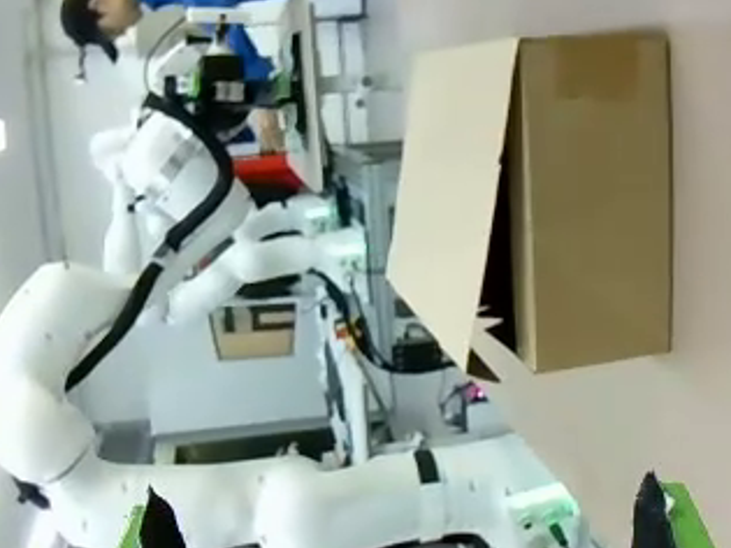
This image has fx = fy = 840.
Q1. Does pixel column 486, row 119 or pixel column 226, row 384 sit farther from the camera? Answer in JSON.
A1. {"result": "pixel column 226, row 384"}

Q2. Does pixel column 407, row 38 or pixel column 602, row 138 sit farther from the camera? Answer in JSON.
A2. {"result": "pixel column 407, row 38"}

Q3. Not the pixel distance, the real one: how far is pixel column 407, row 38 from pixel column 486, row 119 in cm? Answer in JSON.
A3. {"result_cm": 63.0}

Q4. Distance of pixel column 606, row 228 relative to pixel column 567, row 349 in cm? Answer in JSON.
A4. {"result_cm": 7.0}

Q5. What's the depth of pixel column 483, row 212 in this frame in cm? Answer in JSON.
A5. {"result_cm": 45.3}

